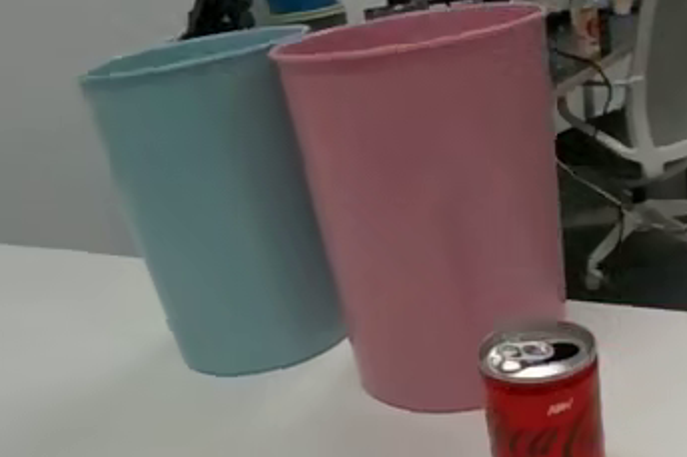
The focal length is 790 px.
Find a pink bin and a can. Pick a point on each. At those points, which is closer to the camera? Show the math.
Pink bin: pixel (426, 200), depth ≈ 42.7 cm
Can: pixel (544, 440), depth ≈ 33.2 cm
Compare the depths: 33.2 < 42.7
Answer: can
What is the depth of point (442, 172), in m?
0.420
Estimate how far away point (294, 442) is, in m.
0.492
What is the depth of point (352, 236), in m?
0.453
